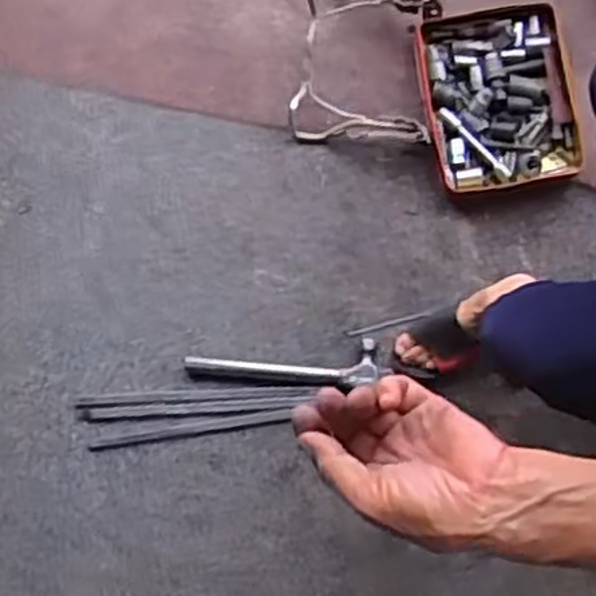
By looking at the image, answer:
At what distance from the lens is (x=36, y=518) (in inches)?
52.28

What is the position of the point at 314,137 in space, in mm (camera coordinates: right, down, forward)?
(26, -251, 1404)

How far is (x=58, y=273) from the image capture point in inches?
54.08

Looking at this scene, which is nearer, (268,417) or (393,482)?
(393,482)

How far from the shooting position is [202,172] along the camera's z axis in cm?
138.3

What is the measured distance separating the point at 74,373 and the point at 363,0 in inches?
28.32

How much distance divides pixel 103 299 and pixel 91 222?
116 mm

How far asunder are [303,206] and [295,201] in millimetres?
15

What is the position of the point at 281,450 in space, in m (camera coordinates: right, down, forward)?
(-0.023, 0.224, 1.327)

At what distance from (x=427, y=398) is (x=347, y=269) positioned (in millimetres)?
875

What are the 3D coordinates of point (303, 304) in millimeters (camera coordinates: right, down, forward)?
(9, 10, 1370)

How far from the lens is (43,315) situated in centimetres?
136.7

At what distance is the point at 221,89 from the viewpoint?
1412mm

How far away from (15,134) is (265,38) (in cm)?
41.6

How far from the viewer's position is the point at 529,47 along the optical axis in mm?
1404

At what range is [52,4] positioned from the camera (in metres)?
1.442

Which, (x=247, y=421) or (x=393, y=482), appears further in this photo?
(x=247, y=421)

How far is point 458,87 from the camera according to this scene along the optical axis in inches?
54.88

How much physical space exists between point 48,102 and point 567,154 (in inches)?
31.90

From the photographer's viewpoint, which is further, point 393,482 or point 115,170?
point 115,170

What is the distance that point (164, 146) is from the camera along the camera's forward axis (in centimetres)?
137.8
